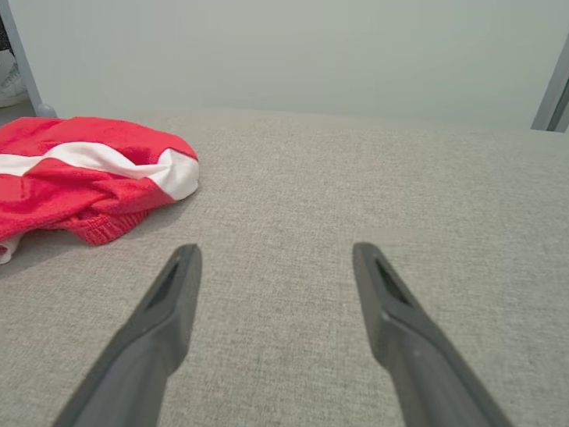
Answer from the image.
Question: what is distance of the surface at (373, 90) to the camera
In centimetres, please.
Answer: 67.9 centimetres from the camera.

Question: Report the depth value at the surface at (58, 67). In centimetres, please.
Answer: Its depth is about 75.8 centimetres.

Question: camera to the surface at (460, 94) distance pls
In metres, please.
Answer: Approximately 0.659 metres.

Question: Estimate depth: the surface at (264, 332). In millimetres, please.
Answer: Roughly 191 millimetres.

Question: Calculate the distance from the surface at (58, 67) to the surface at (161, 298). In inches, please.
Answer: Just about 33.5 inches.

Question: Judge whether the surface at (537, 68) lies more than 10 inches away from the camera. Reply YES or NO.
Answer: YES

